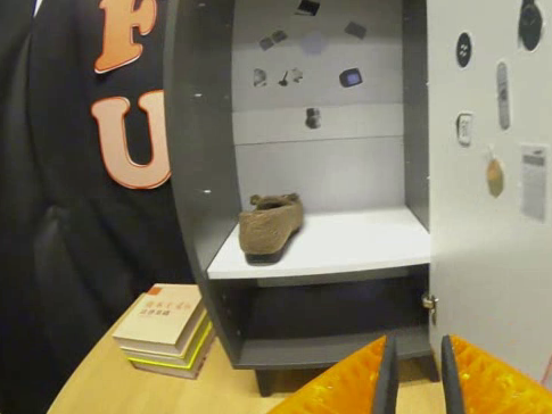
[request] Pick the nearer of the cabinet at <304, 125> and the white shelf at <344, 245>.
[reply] The white shelf.
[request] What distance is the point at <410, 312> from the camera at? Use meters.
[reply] 0.632 meters.
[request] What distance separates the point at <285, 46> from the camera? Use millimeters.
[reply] 701 millimeters.
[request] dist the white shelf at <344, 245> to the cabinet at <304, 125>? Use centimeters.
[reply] 30.4 centimeters.
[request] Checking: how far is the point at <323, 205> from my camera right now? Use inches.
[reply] 30.6 inches.
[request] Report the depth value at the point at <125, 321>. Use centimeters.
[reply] 74.3 centimeters.
